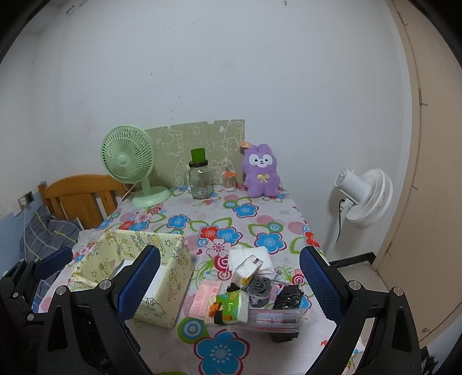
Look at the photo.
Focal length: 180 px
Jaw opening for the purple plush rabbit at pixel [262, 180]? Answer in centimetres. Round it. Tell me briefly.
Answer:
Probably around 12 centimeters.
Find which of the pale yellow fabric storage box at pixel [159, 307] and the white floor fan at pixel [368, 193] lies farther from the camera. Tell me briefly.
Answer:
That's the white floor fan.
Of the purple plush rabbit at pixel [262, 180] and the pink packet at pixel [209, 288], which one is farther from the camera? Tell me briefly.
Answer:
The purple plush rabbit, I'd say.
